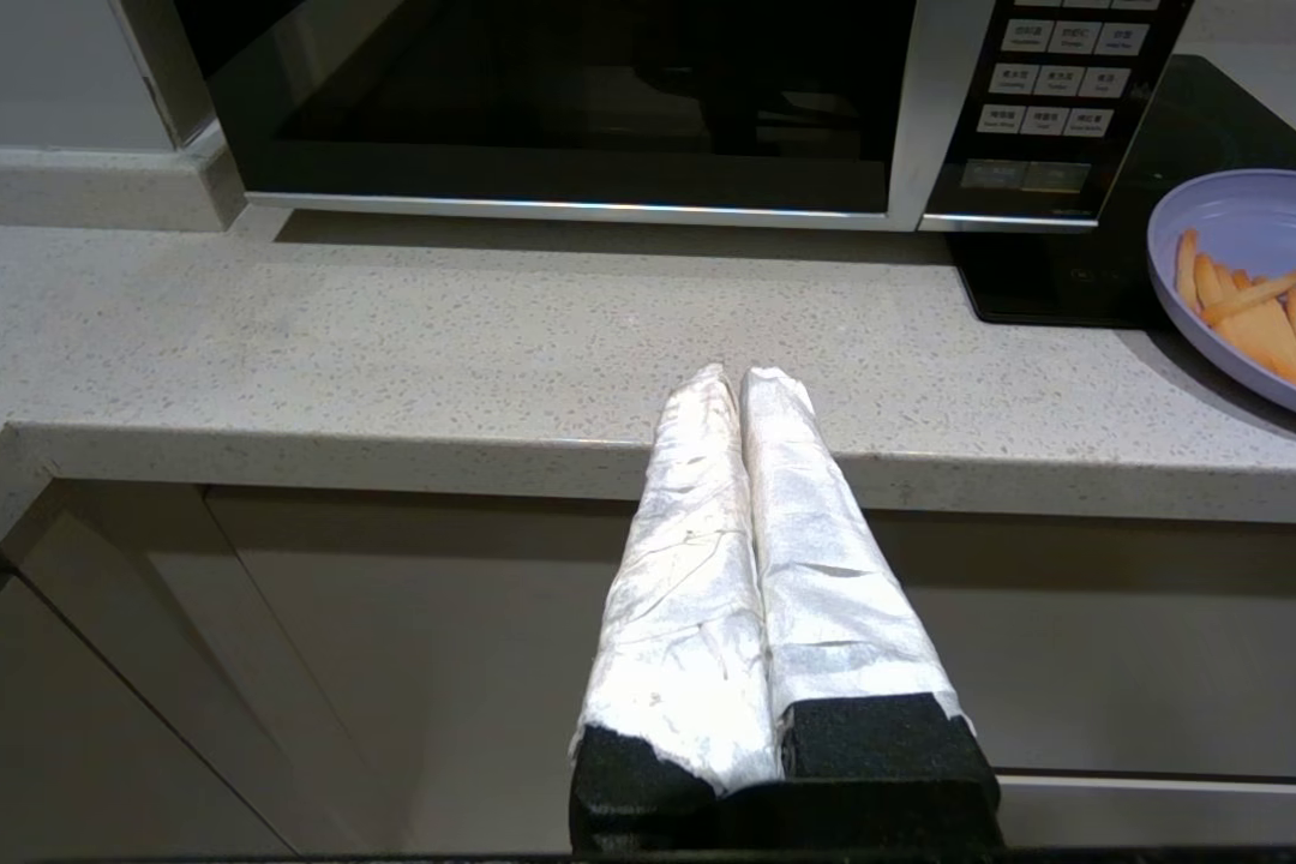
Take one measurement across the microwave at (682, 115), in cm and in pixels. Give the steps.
Real size ~ 47.9 cm
Edges: (219, 115), (1143, 115)
Size in the image = 1143 - 219 = 924 px
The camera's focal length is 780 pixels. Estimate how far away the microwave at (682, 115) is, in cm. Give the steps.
Distance = focal length * real size / size in the image = 780 * 47.9 / 924 = 40.4 cm
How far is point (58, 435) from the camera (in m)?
0.363
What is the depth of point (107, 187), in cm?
45.9
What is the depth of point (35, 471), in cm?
37.3
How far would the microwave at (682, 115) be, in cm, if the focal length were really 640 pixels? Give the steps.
Distance = focal length * real size / size in the image = 640 * 47.9 / 924 = 33.2 cm
